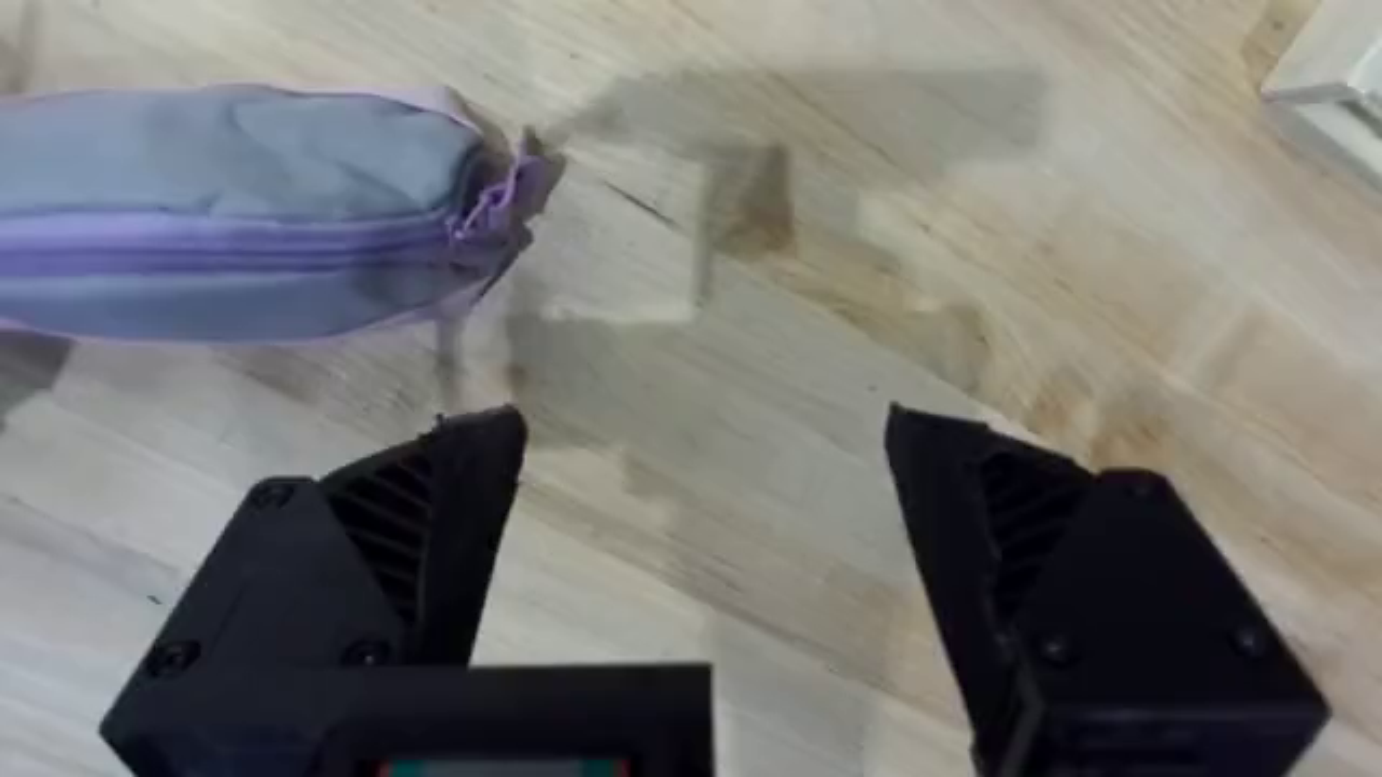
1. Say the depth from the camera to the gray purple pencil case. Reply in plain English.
The camera sees the gray purple pencil case at a depth of 21.4 cm.
